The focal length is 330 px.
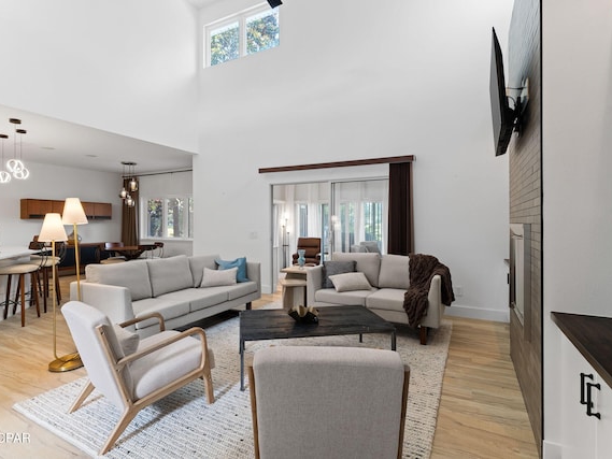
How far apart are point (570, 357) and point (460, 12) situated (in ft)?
16.1

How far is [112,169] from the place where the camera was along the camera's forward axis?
885 cm

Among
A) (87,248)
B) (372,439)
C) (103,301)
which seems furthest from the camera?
(87,248)

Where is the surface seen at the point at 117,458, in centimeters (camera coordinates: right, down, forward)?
(-106, 129, 181)

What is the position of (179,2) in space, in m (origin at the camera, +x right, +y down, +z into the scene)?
(-2.55, -4.55, 6.49)

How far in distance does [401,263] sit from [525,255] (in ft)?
7.26

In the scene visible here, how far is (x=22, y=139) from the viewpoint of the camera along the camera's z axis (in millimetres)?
5624

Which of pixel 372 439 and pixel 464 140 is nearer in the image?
pixel 372 439

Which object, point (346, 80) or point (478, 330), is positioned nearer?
point (478, 330)

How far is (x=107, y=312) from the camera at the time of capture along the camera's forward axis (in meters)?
3.25

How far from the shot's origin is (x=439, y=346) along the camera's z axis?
3551 millimetres

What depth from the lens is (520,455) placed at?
1.92 metres

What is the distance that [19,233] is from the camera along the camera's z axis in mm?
7447

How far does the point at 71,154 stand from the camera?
6824 mm

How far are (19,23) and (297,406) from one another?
571 centimetres

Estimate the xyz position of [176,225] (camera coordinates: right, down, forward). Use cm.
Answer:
(-357, -12, 892)

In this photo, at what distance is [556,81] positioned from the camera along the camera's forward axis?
174 cm

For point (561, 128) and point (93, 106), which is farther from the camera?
point (93, 106)

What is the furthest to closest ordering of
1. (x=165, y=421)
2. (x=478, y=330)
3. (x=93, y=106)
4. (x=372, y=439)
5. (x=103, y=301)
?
(x=93, y=106) → (x=478, y=330) → (x=103, y=301) → (x=165, y=421) → (x=372, y=439)

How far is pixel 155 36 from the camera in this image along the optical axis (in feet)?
19.6

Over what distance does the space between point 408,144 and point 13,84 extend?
5.39 metres

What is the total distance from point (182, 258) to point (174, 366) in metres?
2.44

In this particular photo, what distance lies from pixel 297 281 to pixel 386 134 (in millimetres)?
2691
